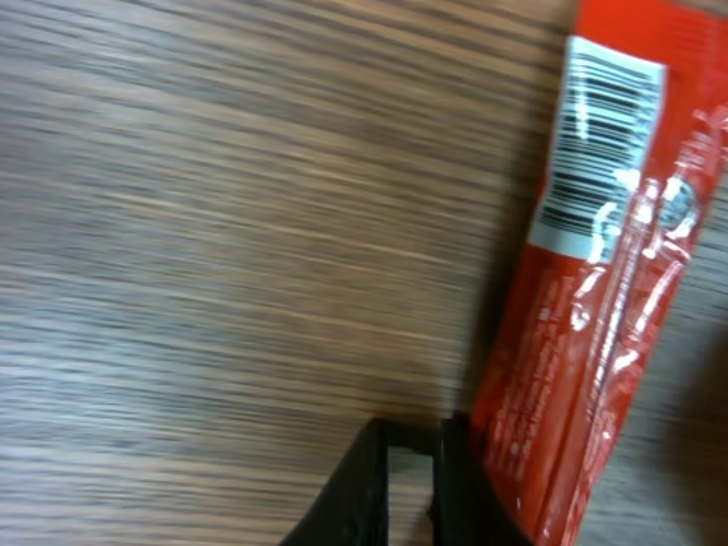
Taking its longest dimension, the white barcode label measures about 3 centimetres.
